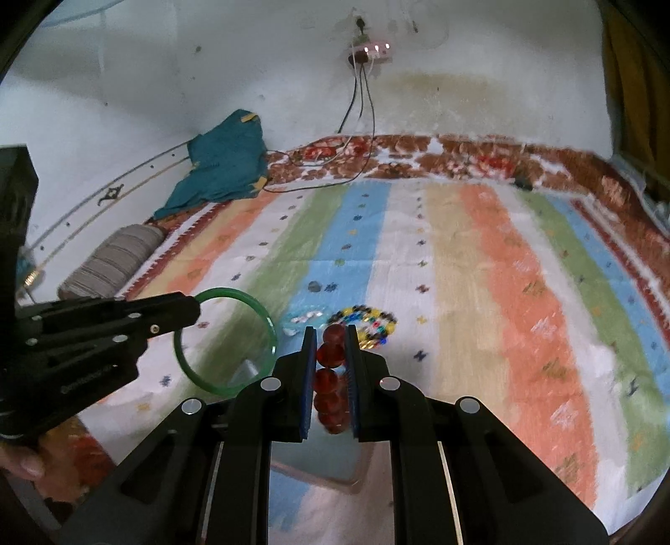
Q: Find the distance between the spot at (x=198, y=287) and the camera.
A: I'd estimate 46 cm.
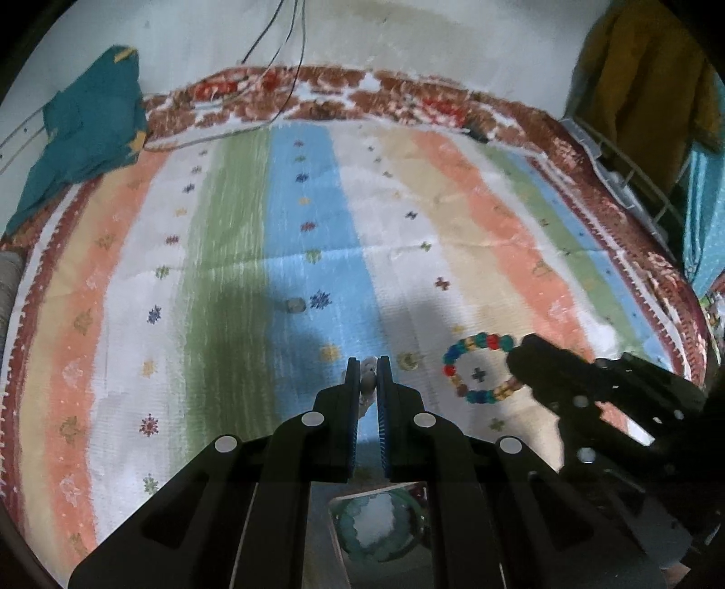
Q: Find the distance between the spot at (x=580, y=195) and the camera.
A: I'd estimate 65 cm.
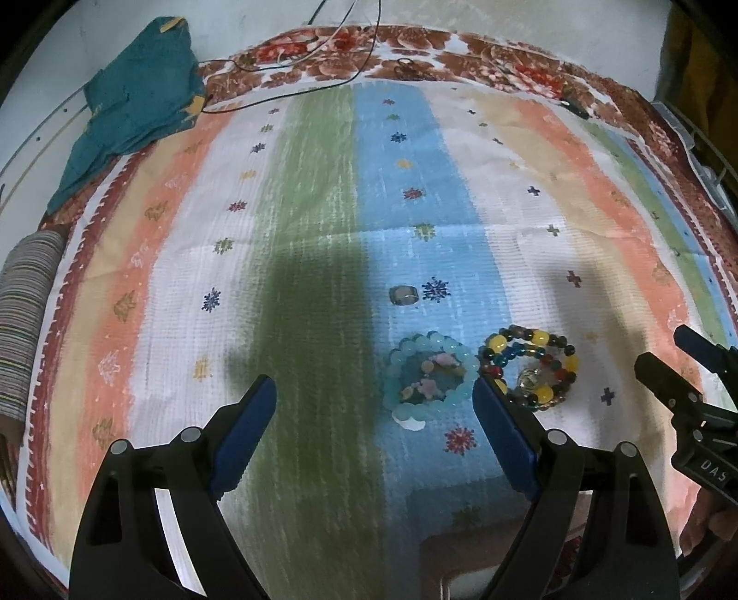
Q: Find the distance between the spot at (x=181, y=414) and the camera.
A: I'd estimate 17 cm.
